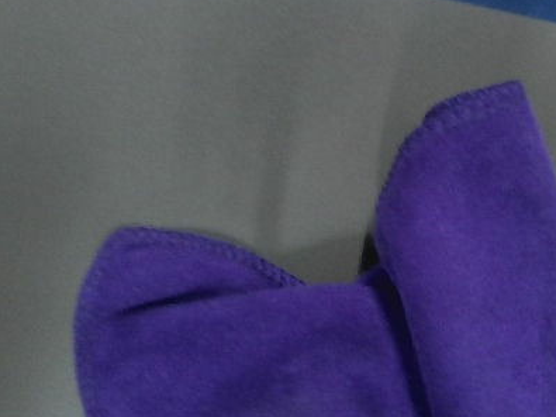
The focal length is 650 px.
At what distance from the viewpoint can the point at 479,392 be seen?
0.180 meters

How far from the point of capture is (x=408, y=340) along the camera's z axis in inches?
7.86

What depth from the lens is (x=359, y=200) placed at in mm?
223

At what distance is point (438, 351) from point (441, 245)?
30 mm

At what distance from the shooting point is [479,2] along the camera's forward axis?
21.3 centimetres

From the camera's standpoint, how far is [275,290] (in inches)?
8.24

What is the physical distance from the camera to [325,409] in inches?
8.00

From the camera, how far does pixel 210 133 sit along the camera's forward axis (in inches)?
8.59

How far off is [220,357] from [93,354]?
0.135 ft

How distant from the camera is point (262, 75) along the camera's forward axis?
0.707 ft

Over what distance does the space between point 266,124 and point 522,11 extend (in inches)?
3.78

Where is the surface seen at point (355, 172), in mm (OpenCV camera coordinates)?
(27, -12, 222)

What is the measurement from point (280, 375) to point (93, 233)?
0.077 meters

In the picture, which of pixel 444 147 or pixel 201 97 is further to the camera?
pixel 201 97

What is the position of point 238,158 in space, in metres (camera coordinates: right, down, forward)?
(-0.013, -0.017, 0.220)

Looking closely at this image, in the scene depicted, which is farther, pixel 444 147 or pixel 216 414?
pixel 216 414

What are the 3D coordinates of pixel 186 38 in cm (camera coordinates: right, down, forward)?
(-3.0, -5.5, 21.3)

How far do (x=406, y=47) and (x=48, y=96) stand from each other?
0.118 metres

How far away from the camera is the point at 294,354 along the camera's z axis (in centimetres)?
20.7

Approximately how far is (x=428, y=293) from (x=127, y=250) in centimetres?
9.7

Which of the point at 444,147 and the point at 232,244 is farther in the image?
the point at 232,244
